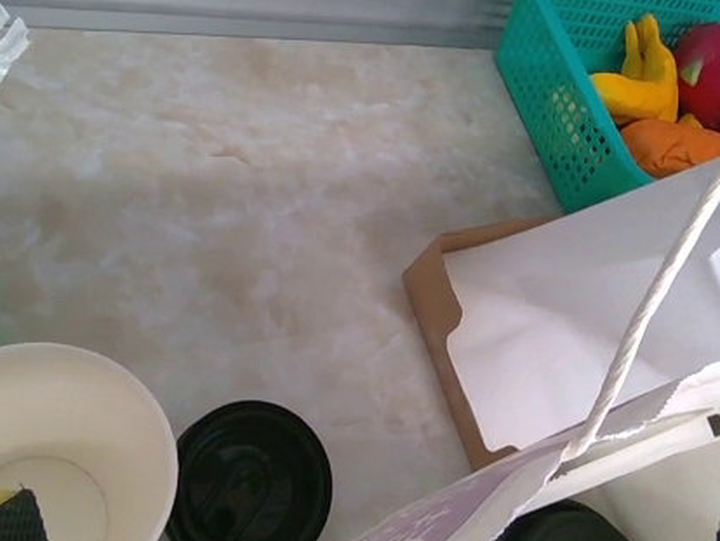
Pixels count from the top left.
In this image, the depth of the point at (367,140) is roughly 55 cm.
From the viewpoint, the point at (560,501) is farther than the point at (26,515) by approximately 24 cm.
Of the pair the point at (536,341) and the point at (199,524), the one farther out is the point at (536,341).
